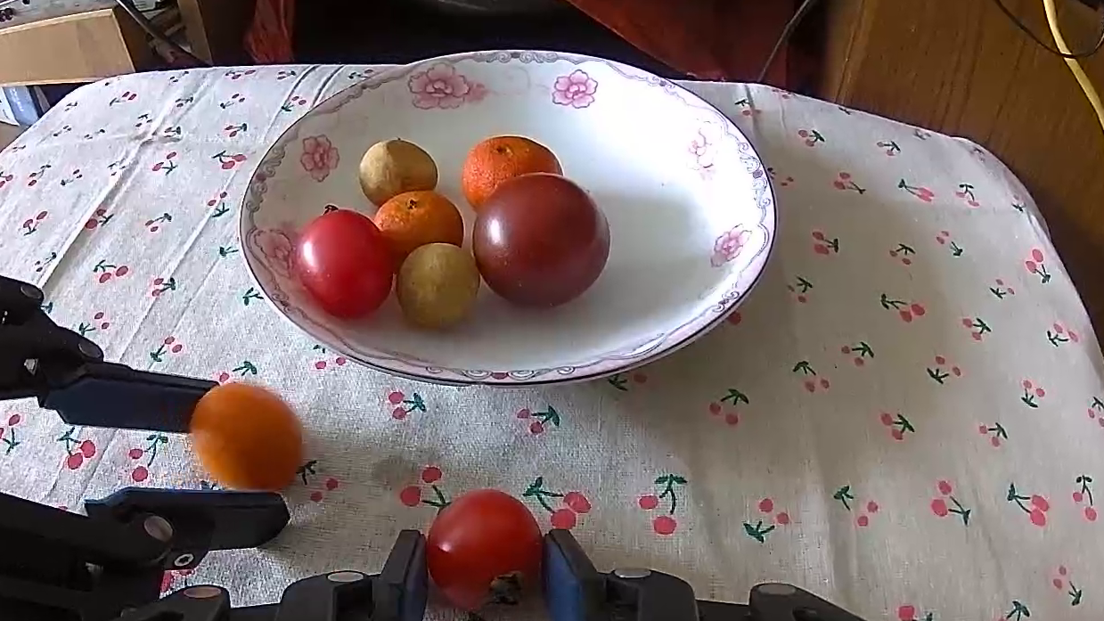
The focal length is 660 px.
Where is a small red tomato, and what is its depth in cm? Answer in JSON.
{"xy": [484, 546], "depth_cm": 13.6}
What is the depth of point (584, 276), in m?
0.19
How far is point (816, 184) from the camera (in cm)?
25.1
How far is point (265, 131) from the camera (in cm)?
29.2
